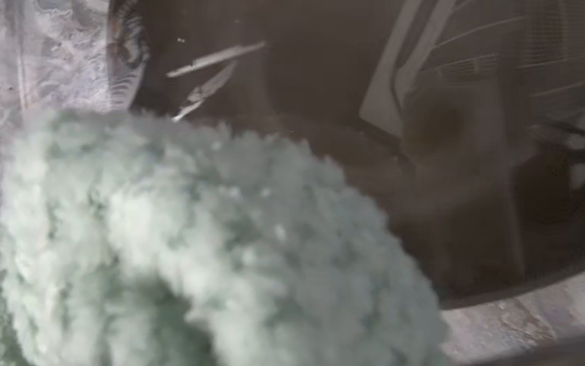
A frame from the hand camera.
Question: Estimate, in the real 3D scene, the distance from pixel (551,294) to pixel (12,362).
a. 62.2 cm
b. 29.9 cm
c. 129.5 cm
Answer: b.

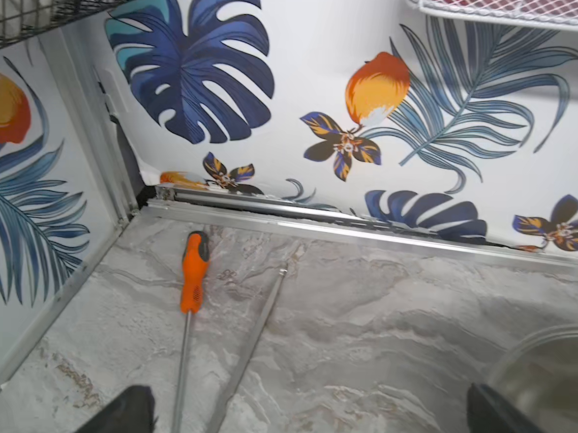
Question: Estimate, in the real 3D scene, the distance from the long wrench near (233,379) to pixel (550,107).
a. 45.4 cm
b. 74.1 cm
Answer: a.

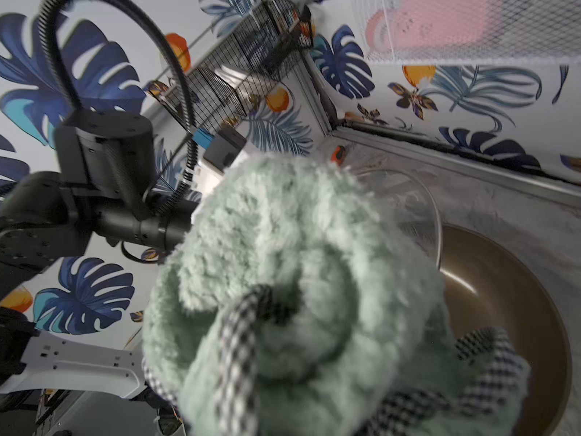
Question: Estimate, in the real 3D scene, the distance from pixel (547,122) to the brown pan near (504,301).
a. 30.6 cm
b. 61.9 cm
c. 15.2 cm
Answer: a.

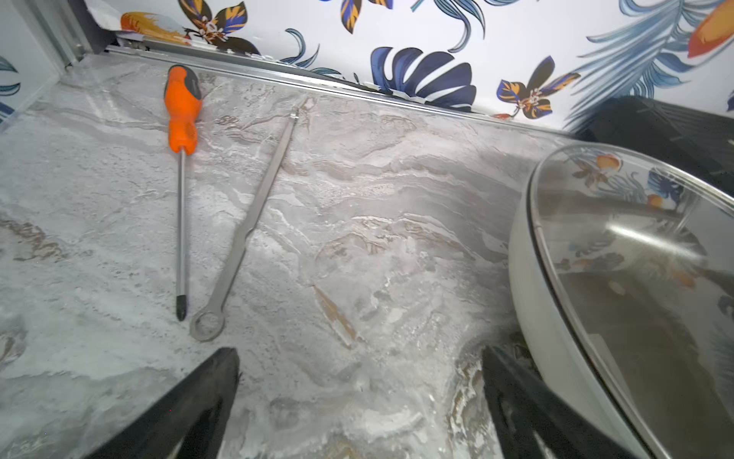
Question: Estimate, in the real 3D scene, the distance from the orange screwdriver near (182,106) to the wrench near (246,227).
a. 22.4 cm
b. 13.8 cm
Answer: b.

